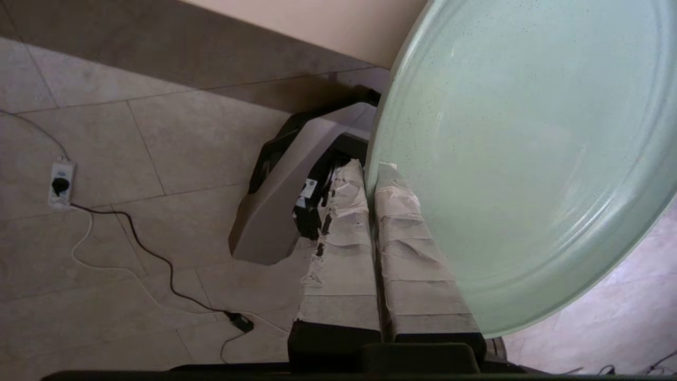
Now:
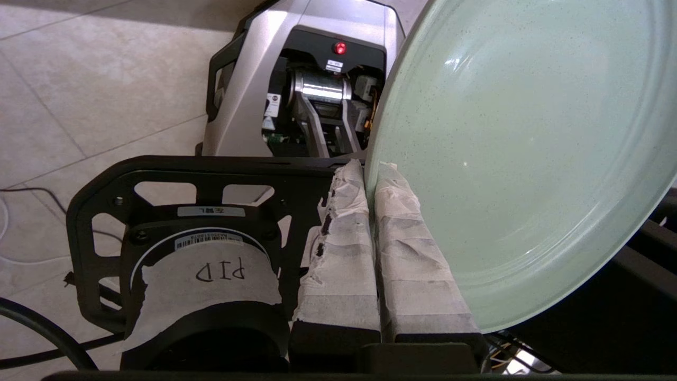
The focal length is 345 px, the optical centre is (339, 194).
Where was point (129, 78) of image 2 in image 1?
[219, 140]
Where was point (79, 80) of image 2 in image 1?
[180, 136]
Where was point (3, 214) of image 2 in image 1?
[88, 225]
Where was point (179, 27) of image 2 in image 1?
[270, 109]
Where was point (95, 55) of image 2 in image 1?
[198, 120]
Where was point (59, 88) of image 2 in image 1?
[162, 140]
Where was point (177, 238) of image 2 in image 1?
out of view
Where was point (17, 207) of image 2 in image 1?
[99, 222]
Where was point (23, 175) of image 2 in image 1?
[113, 199]
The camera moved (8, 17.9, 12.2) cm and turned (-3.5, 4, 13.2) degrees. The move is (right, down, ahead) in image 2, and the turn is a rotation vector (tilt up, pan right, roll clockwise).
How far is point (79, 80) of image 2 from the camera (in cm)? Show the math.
In image 1: (180, 136)
Lens distortion: small
Corrected for the turn = (180, 136) rotated by (3.5, -4, -13.2) degrees = (136, 154)
Disparity in y = 154 − 80 = 74 px
Pixels from centre = 154 − 194 = -40 px
Depth = (focal length × move down − pixels from centre × move ahead) ÷ disparity = (345 × 17.9 − (-40) × 12.2) ÷ 74 = (6175.5 − (-488)) ÷ 74 = 6663.5 ÷ 74 = 90.0 cm
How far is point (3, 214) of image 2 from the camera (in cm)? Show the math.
In image 1: (88, 225)
Lens distortion: small
Corrected for the turn = (88, 225) rotated by (3.5, -4, -13.2) degrees = (64, 267)
Disparity in x = 64 − 3 = 61 px
Pixels from centre = 64 − 339 = -275 px
Depth = (focal length × move right − pixels from centre × move ahead) ÷ disparity = (345 × 8 − (-275) × 12.2) ÷ 61 = (2760 − (-3355)) ÷ 61 = 6115 ÷ 61 = 100.2 cm
